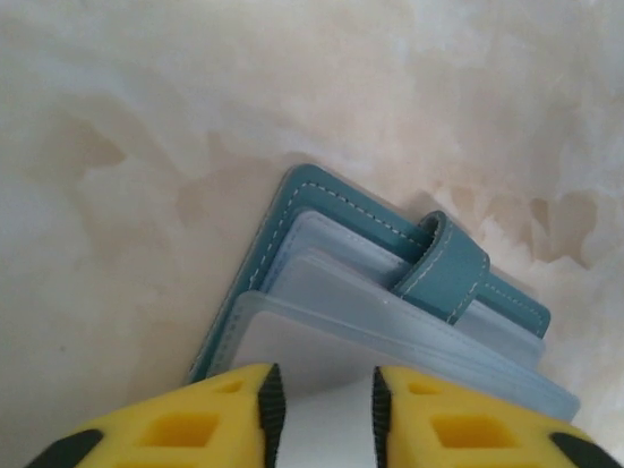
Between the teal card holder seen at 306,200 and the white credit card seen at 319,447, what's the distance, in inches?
2.5
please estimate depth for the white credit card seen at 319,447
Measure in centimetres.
11.5
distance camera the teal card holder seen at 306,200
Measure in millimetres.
102
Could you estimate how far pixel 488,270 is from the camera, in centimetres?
12.4
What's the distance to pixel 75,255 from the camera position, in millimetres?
83
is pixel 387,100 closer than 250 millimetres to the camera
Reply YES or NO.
YES
